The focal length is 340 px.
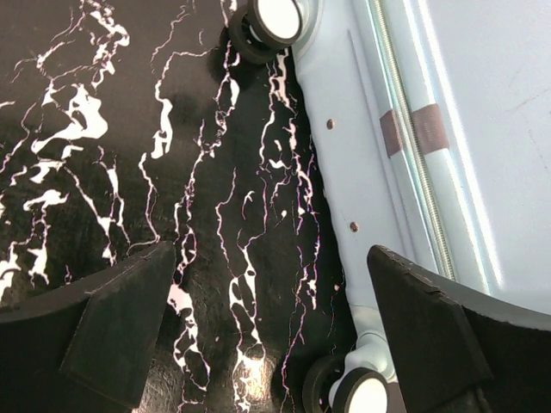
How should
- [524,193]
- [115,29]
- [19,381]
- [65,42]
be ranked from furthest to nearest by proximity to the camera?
[115,29], [65,42], [524,193], [19,381]

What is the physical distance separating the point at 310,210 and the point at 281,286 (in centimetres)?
8.2

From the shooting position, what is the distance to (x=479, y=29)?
210mm

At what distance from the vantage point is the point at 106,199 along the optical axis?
0.740 ft

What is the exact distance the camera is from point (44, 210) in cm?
20.3

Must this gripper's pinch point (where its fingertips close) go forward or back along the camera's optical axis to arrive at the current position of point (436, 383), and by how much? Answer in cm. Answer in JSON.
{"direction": "back", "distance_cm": 6.0}

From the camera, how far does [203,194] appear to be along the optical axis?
0.880 ft

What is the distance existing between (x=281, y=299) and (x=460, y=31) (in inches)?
9.34

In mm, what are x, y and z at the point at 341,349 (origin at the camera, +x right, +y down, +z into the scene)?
(60, 131, 313)

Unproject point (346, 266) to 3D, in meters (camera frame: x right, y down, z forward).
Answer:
(0.066, 0.053, 0.316)

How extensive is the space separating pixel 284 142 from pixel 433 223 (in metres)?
0.163

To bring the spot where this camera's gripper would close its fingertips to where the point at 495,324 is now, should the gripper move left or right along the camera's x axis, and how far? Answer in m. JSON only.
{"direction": "right", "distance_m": 0.046}

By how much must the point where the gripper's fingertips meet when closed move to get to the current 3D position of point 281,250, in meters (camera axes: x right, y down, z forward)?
(0.007, 0.017, 0.151)

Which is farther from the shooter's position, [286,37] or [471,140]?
[286,37]

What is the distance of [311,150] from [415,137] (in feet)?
0.439

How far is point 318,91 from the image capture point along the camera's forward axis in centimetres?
32.1

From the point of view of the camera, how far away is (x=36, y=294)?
0.629ft

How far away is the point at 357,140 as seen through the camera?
284 mm

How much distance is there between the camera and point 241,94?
1.031 ft

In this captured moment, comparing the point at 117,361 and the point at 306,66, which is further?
the point at 306,66

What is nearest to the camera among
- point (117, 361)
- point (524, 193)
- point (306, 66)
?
point (117, 361)

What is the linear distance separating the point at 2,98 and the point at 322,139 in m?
0.244

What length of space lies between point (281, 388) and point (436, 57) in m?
0.273

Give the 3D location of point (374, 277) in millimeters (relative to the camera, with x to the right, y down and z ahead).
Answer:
(42, 29, 144)

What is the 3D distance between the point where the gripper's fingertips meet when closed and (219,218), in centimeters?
13.1

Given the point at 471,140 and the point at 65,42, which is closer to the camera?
the point at 471,140

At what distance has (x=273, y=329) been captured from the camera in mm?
276
